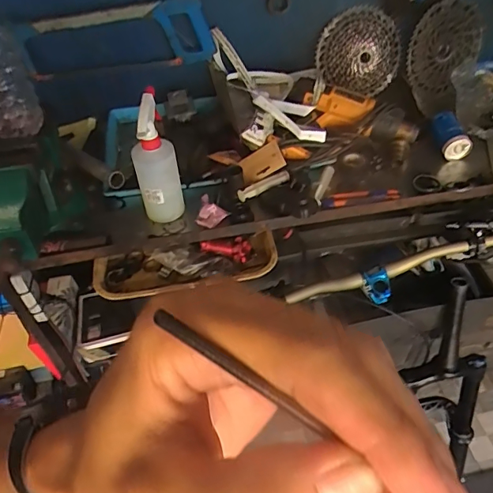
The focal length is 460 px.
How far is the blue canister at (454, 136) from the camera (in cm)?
94.1
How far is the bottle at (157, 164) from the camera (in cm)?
79.8
